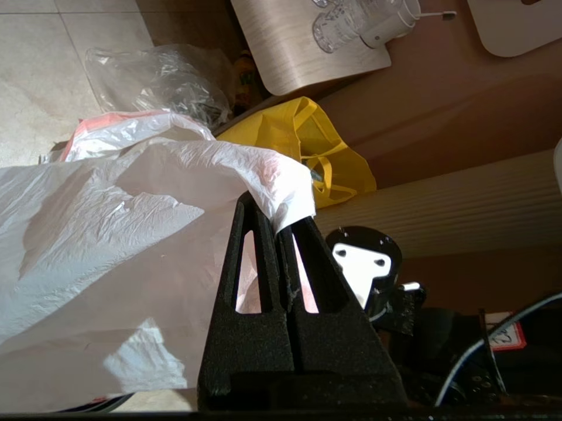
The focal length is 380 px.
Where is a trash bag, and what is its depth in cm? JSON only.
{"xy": [172, 78], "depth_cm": 88.9}
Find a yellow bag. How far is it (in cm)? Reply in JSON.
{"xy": [292, 129], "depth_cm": 66.5}
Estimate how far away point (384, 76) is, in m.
0.896
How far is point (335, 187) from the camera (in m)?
0.805
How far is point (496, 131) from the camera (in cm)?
78.5
